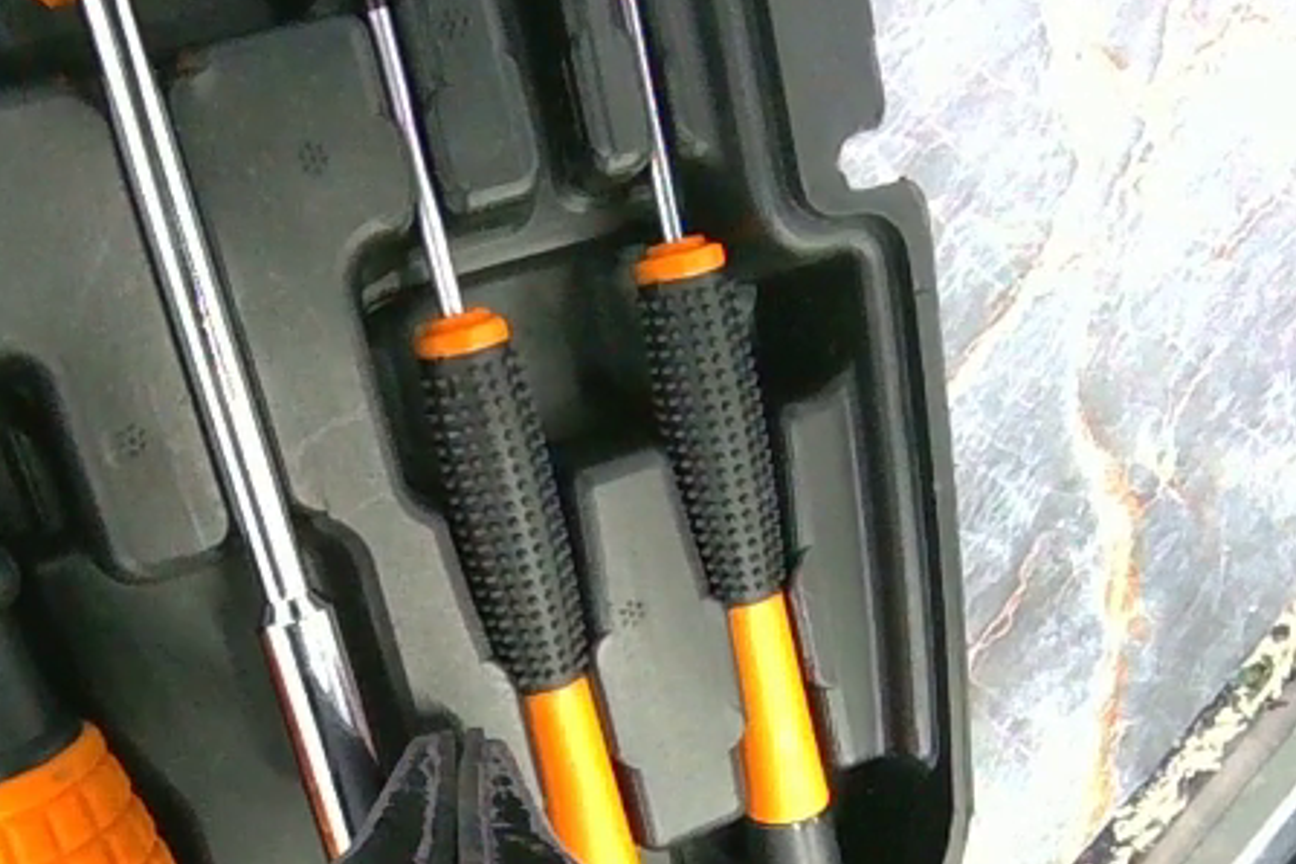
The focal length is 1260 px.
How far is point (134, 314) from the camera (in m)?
0.132
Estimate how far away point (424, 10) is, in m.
0.135
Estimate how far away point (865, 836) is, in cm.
18.2
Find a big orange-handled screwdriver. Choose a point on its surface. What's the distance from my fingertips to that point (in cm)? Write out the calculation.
Where the fingertips would meet: pixel (458, 769), depth ≈ 14.9 cm
Big orange-handled screwdriver: pixel (697, 340), depth ≈ 15.2 cm
Ahead = object depth − fingertip depth = 15.2 − 14.9 = 0.3 cm
Right of the fingertips ≈ 2.9 cm
Down from the fingertips ≈ -5.1 cm
Total distance = √(ahead² + right² + down²) = √(0.3² + 2.9² + (-5.1)²) = 5.9 cm
